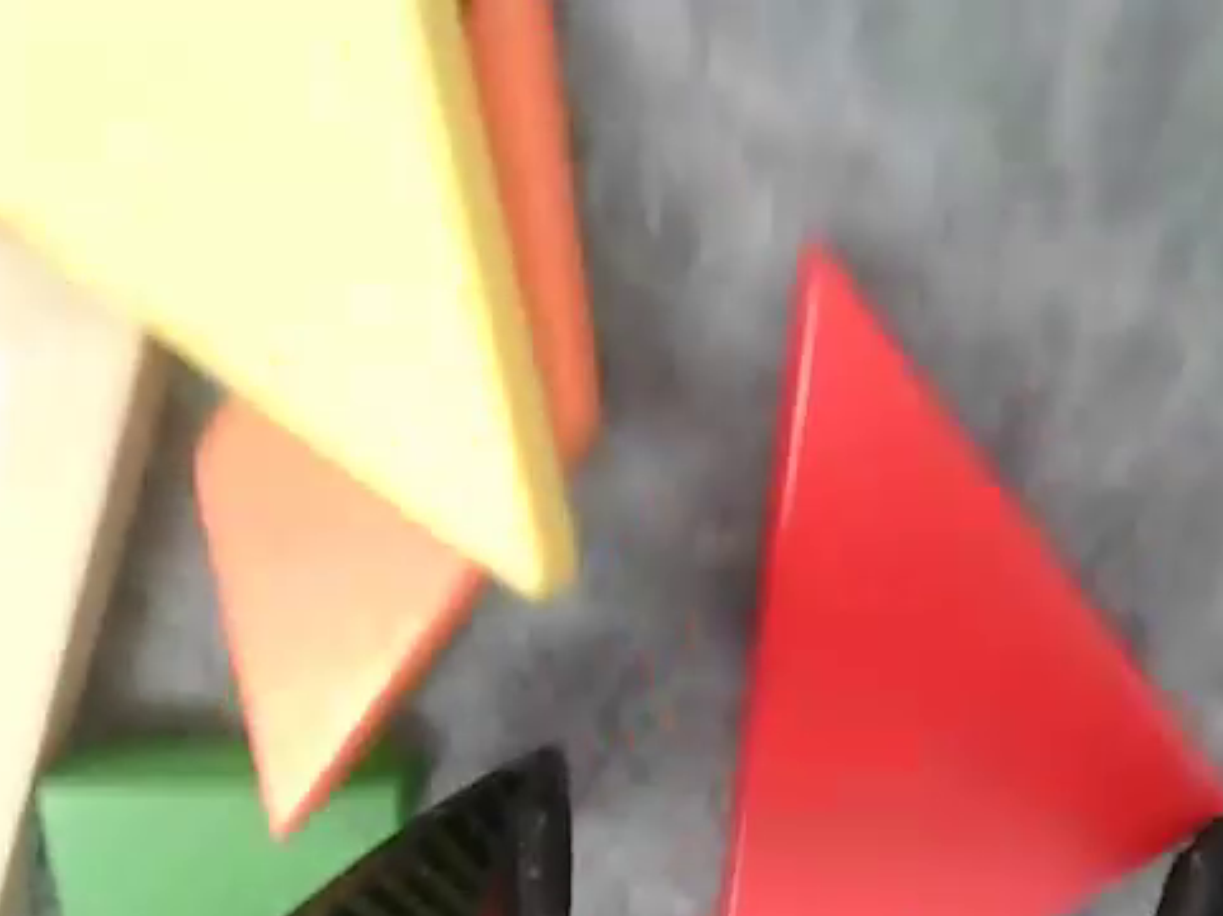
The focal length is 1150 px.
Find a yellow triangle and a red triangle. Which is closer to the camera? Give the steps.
Yellow triangle: pixel (265, 176), depth ≈ 8.3 cm
Red triangle: pixel (965, 759), depth ≈ 10.8 cm
Comparison: 8.3 < 10.8
Closer to the camera: yellow triangle
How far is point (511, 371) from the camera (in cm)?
8.5
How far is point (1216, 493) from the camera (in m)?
0.107
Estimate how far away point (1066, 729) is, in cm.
10.8
